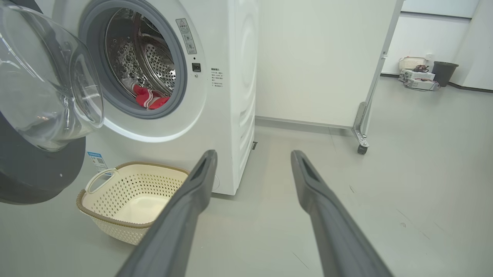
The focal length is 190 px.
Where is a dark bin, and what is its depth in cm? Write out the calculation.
Pixel: (444, 68)
Edges: (441, 86), (446, 62)
Size in pixels = √((446 - 441)² + (86 - 62)²) = 25 px
True size ≈ 27.7 cm
Distance = focal length × true size / size in pixels = 190 × 27.7 / 25 = 210.5 cm
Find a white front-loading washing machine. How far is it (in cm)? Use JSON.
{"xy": [177, 44], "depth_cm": 46.3}
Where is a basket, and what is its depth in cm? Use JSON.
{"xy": [124, 205], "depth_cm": 64.7}
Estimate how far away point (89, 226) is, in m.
0.611
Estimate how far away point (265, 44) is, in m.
0.954
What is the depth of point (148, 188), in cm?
69.9
